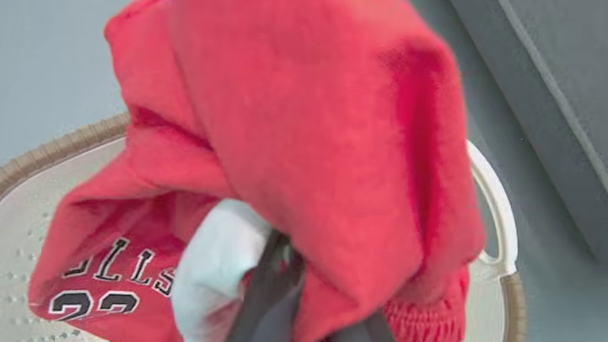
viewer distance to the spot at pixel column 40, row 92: 14.6 inches
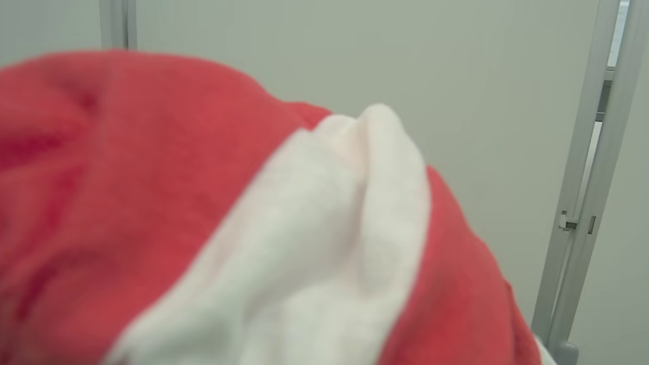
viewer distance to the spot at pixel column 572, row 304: 28.3 inches
